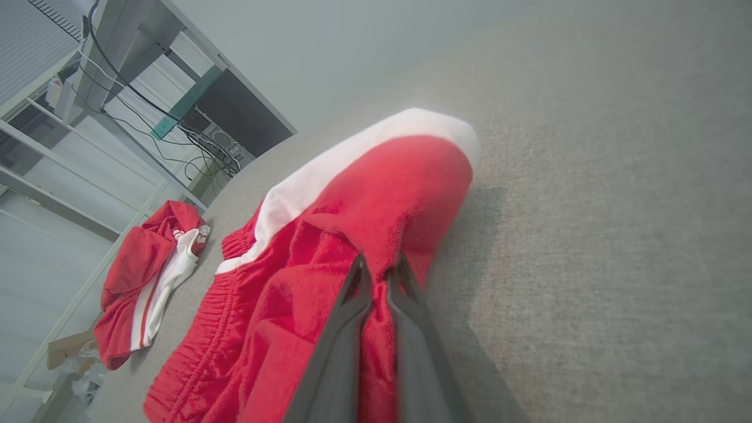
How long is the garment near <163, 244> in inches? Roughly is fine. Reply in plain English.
The true length of the garment near <163, 244>, not its pixel size, is 8 inches.

